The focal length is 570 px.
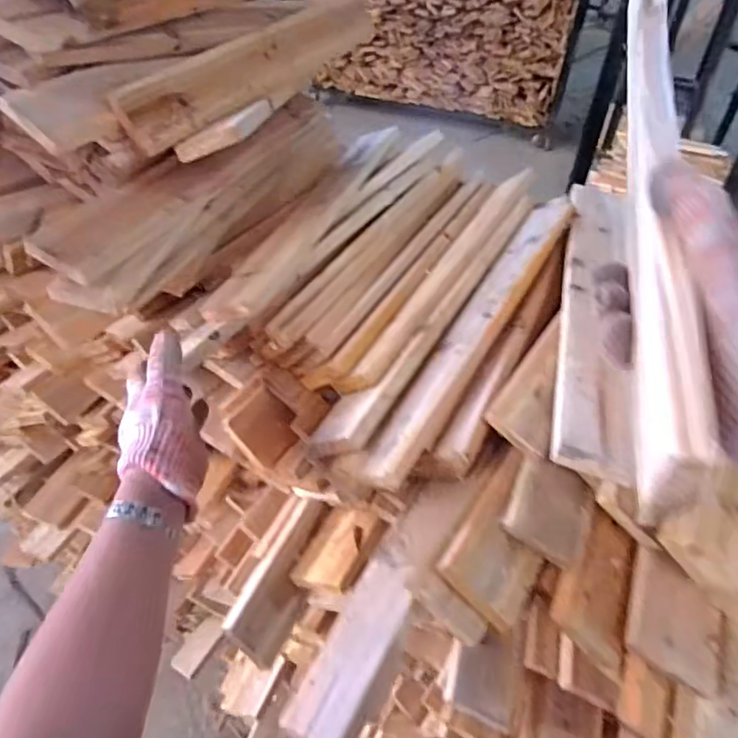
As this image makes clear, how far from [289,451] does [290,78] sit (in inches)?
19.57

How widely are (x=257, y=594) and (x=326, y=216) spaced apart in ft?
1.49

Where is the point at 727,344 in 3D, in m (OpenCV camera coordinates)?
(0.165, -0.012, 0.260)

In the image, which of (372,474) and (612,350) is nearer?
(612,350)

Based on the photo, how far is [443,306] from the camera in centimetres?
65.3

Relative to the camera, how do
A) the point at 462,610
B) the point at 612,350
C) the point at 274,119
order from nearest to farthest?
the point at 612,350
the point at 462,610
the point at 274,119

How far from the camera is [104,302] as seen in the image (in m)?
0.57

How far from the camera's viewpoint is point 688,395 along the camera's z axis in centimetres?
24.0

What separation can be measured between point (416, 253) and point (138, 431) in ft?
1.44

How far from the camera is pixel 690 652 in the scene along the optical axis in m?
0.51

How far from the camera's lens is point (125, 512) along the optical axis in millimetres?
425

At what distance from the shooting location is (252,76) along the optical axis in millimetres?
696

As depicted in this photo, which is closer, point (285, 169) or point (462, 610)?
point (462, 610)

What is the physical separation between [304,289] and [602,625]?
44.9cm

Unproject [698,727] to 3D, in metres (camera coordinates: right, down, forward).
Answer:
(0.269, 0.289, 0.489)

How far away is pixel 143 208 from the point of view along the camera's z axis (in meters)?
0.64

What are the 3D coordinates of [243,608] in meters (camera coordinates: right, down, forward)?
(-0.132, 0.249, 0.622)

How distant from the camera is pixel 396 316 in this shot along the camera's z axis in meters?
0.66

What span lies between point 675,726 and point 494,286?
0.45m

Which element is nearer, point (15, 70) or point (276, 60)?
point (15, 70)

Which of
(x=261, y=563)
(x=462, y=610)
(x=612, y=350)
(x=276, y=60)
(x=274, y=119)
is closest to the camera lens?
(x=612, y=350)

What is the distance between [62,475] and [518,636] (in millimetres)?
948

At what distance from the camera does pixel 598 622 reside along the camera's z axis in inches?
20.26
